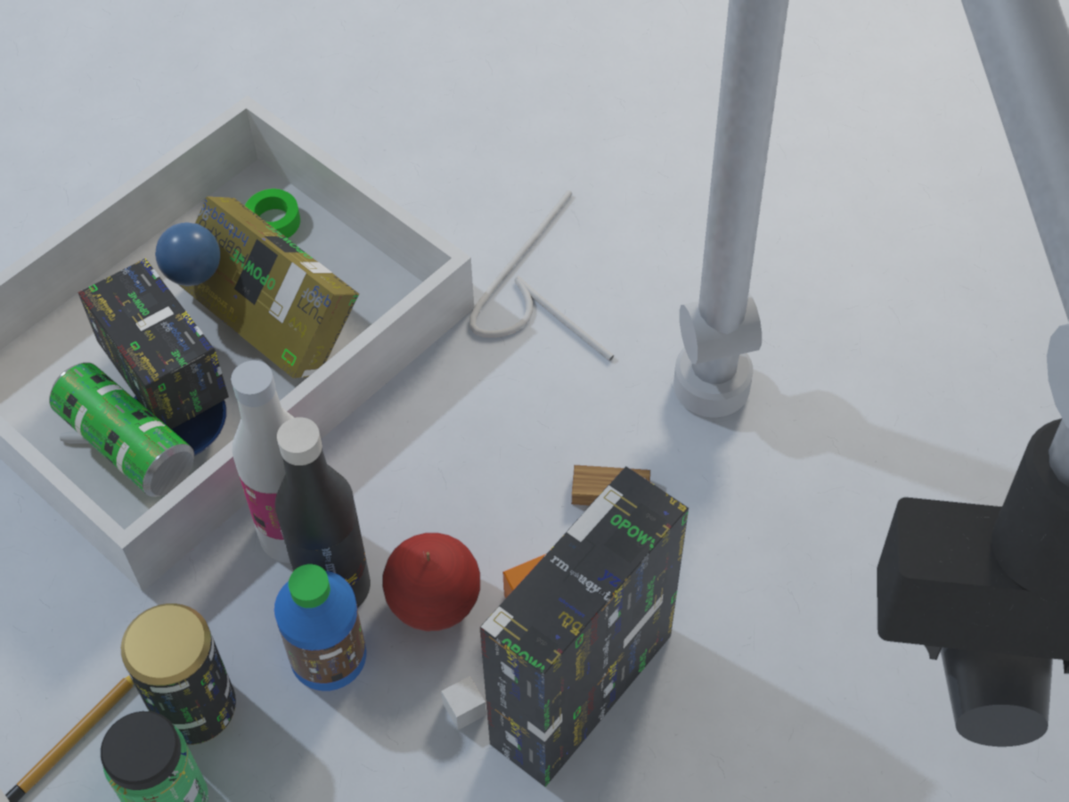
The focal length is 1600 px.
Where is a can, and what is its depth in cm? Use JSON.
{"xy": [179, 670], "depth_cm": 116.0}
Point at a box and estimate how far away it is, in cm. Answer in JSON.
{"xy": [272, 290], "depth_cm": 142.2}
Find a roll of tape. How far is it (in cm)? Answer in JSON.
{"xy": [277, 202], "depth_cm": 155.2}
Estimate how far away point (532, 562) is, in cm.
129.4
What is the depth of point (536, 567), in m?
1.105
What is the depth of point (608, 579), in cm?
109.9
